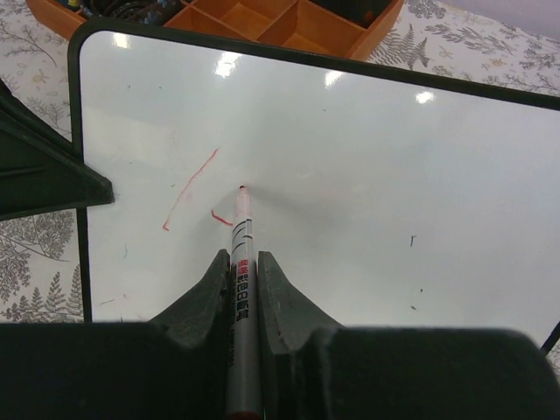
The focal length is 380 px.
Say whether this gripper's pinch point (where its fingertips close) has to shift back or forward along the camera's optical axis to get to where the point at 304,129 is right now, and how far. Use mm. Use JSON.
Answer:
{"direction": "forward", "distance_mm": 29}

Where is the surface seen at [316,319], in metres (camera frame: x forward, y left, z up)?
(0.083, -0.008, -0.024)

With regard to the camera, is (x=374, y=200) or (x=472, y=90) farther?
(x=374, y=200)

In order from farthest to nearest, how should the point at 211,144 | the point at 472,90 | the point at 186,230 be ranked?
the point at 186,230
the point at 211,144
the point at 472,90

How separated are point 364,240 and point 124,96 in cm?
14.3

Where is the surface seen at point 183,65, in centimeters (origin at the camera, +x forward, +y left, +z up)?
(17.2, 4.5, 6.7)

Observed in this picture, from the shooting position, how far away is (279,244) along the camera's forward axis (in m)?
0.212

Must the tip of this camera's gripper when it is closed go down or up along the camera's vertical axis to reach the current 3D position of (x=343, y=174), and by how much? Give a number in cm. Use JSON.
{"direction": "up", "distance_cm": 3.7}

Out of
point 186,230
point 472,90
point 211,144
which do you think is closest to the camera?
point 472,90

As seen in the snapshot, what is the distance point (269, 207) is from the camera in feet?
0.660

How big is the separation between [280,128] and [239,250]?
6.4 centimetres

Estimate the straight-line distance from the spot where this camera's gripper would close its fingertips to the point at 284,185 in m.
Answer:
0.057

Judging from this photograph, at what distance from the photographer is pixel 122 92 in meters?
0.183

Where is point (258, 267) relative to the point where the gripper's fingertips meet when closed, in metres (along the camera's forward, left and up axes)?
(-0.019, -0.006, 0.000)

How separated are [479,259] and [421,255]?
0.030 m

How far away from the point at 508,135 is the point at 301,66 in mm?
97

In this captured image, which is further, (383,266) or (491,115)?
(383,266)

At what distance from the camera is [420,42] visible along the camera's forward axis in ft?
1.541

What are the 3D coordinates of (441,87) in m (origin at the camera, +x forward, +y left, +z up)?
(0.167, -0.068, 0.052)

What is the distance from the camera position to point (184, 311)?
0.085 metres

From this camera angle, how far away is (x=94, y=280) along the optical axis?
251mm

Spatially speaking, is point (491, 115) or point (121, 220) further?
point (121, 220)

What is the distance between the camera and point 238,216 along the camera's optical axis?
0.176 meters

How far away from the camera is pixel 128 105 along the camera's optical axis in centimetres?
18.6

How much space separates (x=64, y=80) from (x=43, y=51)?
5.3cm

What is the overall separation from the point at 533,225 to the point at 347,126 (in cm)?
10.7

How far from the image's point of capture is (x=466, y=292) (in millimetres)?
214
